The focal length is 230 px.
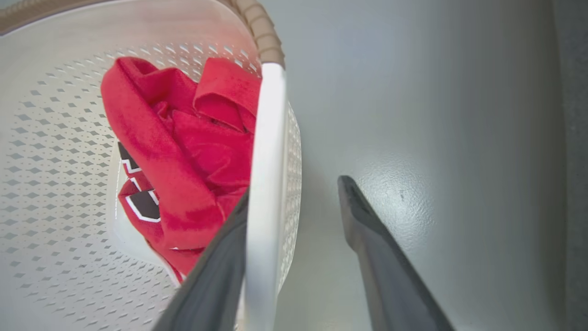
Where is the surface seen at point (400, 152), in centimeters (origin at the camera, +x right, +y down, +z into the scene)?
(10.1, -1.1, 21.4)

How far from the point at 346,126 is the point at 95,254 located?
11.88 inches

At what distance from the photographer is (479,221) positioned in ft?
0.632

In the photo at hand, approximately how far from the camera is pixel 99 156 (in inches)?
10.12

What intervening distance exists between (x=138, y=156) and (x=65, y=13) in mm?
101

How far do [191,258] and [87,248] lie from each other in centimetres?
16.0

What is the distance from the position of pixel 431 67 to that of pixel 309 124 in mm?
129

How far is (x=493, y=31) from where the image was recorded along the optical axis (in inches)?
7.94

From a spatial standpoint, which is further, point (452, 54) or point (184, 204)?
point (452, 54)

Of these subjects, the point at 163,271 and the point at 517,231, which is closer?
the point at 517,231

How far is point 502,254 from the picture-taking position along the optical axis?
0.185 metres

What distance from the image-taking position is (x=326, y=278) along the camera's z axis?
0.222 m

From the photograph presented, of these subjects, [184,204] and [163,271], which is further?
[163,271]

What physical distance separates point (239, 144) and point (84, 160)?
21.1 cm

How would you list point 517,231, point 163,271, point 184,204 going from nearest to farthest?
point 184,204
point 517,231
point 163,271

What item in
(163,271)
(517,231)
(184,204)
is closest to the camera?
(184,204)

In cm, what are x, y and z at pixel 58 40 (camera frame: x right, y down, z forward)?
(-17.3, -9.1, 15.3)

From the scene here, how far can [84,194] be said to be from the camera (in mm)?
248

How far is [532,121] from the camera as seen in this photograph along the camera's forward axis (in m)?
0.184

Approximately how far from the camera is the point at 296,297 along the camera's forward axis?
0.227 metres

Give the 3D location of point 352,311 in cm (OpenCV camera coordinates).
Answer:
(5.6, 14.1, 21.4)

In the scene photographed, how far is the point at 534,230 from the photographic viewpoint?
17.8 centimetres

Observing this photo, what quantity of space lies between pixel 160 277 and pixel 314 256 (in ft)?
0.527
